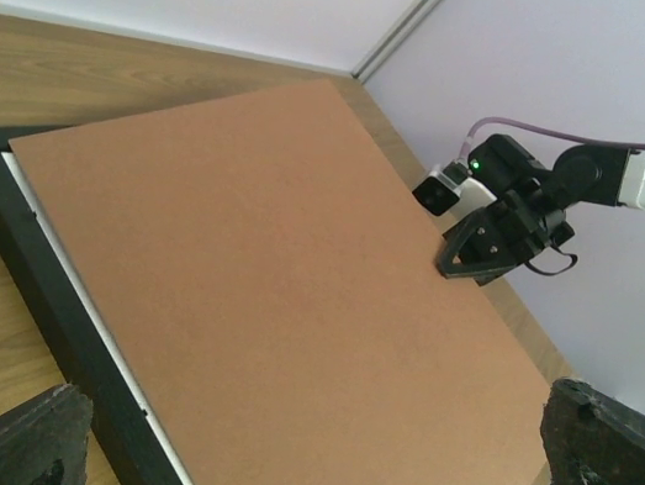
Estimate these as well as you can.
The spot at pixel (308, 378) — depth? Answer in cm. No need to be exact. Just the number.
33
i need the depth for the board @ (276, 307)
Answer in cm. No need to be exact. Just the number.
34
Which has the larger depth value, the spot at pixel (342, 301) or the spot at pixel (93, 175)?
spot at pixel (342, 301)
